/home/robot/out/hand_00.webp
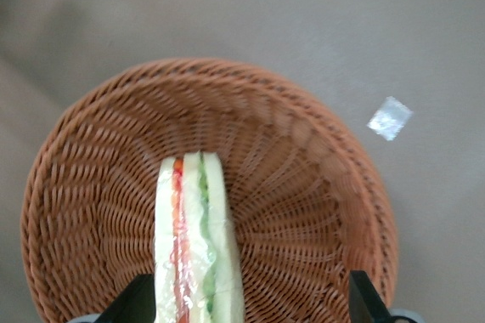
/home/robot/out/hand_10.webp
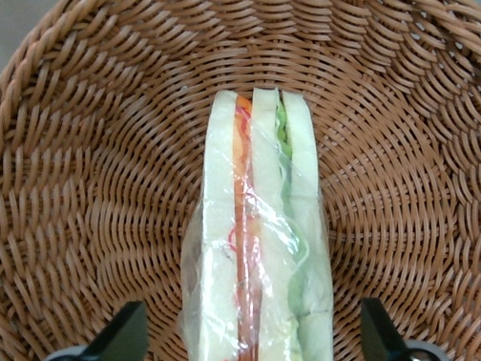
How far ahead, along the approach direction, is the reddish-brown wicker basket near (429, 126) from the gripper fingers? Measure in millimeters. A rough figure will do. Looks like 53 mm.
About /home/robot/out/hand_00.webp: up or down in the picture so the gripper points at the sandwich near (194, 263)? Looks like down.
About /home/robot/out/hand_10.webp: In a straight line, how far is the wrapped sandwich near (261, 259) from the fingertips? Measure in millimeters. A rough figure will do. Looks like 33 mm.
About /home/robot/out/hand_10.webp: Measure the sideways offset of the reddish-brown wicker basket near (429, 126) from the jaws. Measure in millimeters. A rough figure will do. Something like 96 mm right.
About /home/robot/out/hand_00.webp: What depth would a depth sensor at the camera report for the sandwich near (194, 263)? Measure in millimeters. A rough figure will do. I'd say 213 mm.
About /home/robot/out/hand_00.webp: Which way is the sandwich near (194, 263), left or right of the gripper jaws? left
